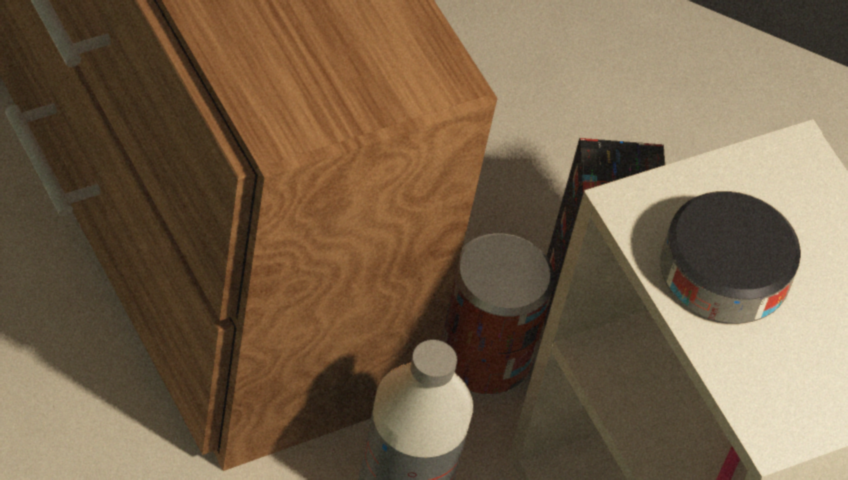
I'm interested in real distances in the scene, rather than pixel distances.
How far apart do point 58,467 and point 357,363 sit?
0.747ft

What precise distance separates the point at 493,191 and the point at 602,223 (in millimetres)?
417

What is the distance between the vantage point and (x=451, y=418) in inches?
77.27

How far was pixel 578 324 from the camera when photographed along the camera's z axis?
6.470ft

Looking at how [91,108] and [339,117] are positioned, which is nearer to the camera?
[339,117]

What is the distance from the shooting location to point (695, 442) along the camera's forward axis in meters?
1.940

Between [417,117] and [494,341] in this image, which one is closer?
[417,117]

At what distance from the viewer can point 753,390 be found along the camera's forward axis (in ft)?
5.845

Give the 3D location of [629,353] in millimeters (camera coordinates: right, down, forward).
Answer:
(142, 78, 1977)

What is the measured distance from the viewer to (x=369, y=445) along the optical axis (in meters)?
2.011

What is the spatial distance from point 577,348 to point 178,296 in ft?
0.920

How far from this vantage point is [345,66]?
186.5 cm

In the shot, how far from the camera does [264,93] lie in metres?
1.842

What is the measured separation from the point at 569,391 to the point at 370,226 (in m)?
0.229

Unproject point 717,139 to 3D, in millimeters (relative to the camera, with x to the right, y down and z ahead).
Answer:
(238, -81, 2325)

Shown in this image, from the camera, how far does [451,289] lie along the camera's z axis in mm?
2024
